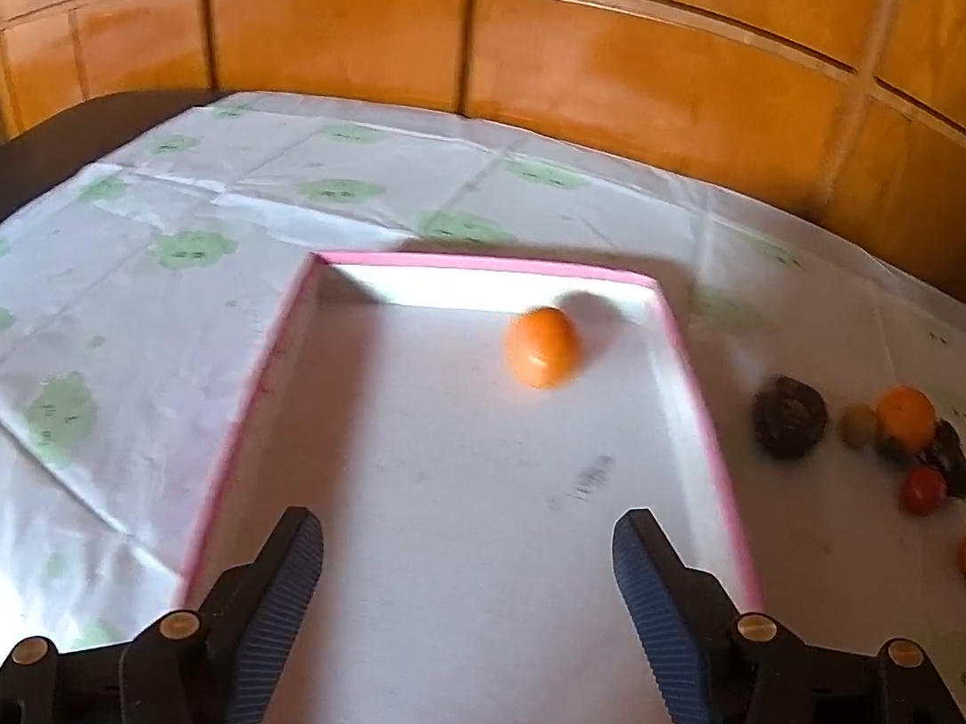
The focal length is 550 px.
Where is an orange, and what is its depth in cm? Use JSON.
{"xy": [541, 341], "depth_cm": 24.3}
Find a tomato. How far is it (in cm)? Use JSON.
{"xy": [923, 490], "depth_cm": 21.1}
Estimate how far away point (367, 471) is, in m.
0.218
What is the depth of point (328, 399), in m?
0.243
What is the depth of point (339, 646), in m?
0.166
